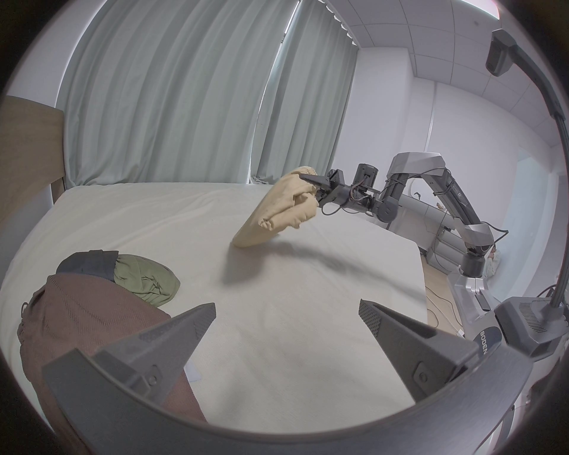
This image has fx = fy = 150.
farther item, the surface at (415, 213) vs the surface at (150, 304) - the surface at (415, 213)
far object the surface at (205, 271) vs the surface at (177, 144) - the surface at (177, 144)
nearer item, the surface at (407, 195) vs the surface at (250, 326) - the surface at (250, 326)
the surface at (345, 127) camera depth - 1887 mm
